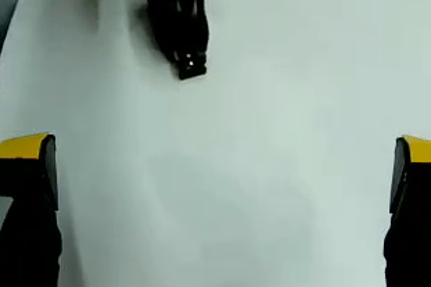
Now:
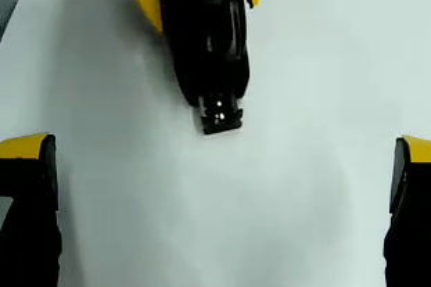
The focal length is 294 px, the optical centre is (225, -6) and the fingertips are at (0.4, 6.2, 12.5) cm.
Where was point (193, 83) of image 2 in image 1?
[169, 41]
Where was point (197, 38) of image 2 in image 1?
[172, 1]
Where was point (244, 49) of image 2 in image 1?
[203, 12]
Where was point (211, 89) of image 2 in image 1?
[182, 45]
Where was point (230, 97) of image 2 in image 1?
[196, 50]
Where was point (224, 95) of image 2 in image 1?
[192, 49]
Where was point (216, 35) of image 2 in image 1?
out of view
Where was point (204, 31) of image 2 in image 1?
out of view
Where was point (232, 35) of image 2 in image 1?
[193, 1]
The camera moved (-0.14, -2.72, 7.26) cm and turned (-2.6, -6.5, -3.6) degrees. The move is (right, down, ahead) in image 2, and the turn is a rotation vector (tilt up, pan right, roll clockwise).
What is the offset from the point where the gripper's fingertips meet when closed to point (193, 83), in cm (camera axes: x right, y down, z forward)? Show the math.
Match in image 1: (169, 41)
Lens distortion: small
Without the rotation = (169, 41) rotated by (2.6, 6.5, 3.6) degrees = (201, 24)
Shift in y = 24 - 83 = -59 px
Pixels from centre = 24 - (-6) = 30 px
Depth = (focal length × move down - pixels from centre × move ahead) / shift = (294 × (-2.72) - 30 × 7.26) / (-59) = (-799.68 - 217.8) / (-59) = -1017.48 / (-59) = 17.2 cm
Right of the camera ≈ -1.9 cm
Down from the camera ≈ 5.5 cm
Offset = (right, down, depth) - fingertips = (-1.9, 5.5, 17.2) - (0.4, 6.2, 12.5) = (-2.3, -0.7, 4.7) cm
Would the fingertips close on that exact spot? no
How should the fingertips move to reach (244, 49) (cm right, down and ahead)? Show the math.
Match in image 1: (203, 12)
Lens distortion: small
Without the rotation = (203, 12) rotated by (2.6, 6.5, 3.6) degrees = (236, -2)
Shift in y = -2 - 49 = -51 px
Pixels from centre = -2 - (-6) = 4 px
Depth = (focal length × move down - pixels from centre × move ahead) / shift = (294 × (-2.72) - 4 × 7.26) / (-51) = (-799.68 - 29.04) / (-51) = -828.72 / (-51) = 16.2 cm
Right of the camera = (x - centre x) × depth / focal length = (244 - 225) × 16.2 / 294 = 1.0 cm
Down from the camera = (y - centre y) × depth / focal length = (49 - (-6)) × 16.2 / 294 = 3.0 cm
Offset = (right, down, depth) - fingertips = (1.0, 3.0, 16.2) - (0.4, 6.2, 12.5) = (0.6, -3.2, 3.7) cm
Would the fingertips close on that exact spot? no
